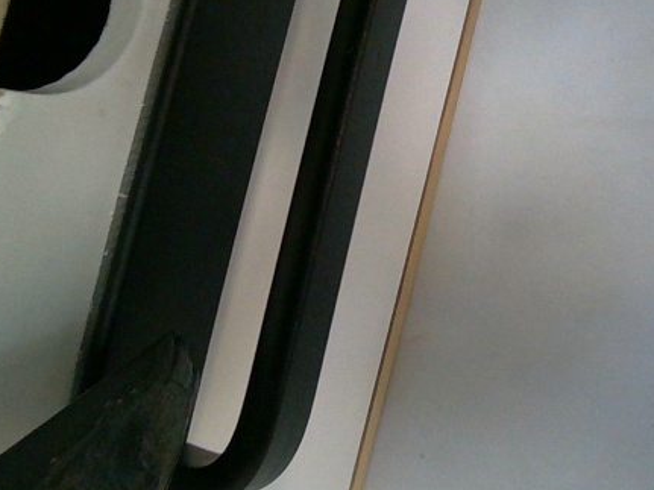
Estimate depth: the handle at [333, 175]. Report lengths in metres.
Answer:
0.095 m
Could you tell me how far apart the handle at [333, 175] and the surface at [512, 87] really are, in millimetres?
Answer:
189 mm
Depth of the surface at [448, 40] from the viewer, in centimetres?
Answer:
24.6 cm
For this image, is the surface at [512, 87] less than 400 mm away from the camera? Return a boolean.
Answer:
true
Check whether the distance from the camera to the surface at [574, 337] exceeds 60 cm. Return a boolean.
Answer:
false
